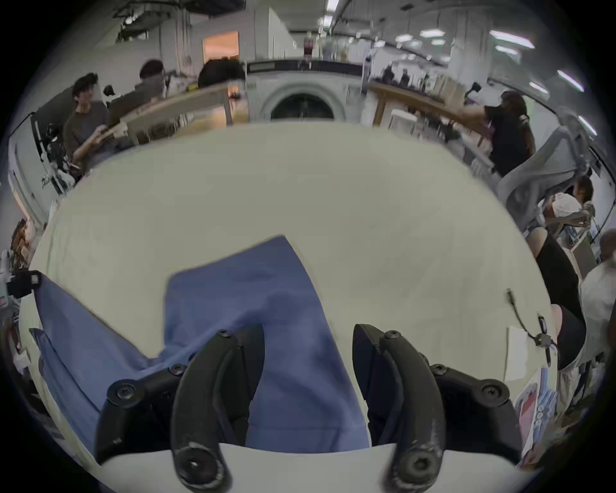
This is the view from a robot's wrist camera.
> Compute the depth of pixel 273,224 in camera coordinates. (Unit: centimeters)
23 cm
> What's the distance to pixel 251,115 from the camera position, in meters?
0.78 m
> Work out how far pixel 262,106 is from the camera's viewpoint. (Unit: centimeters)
75 cm
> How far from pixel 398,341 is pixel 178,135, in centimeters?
152 cm
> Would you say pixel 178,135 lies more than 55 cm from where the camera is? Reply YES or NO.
YES
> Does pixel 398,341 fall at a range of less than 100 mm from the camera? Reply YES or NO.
YES
